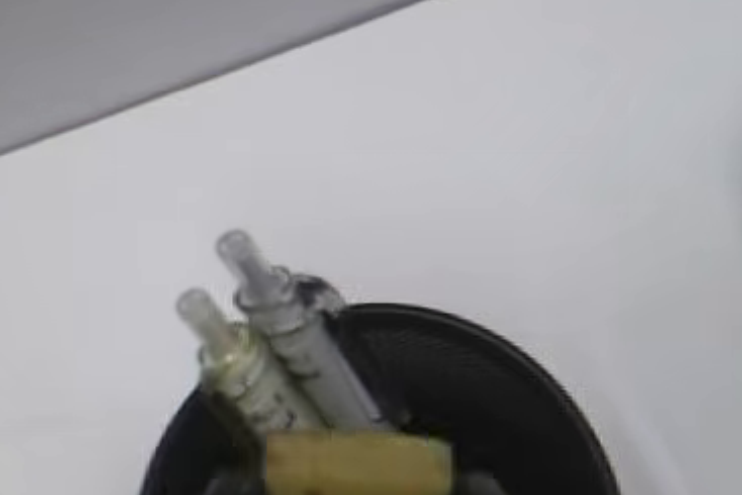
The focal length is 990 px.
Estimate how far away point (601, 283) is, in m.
0.291
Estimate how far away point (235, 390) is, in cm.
17.1
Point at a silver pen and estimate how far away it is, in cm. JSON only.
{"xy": [271, 302], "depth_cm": 17.1}
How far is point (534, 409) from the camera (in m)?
0.181
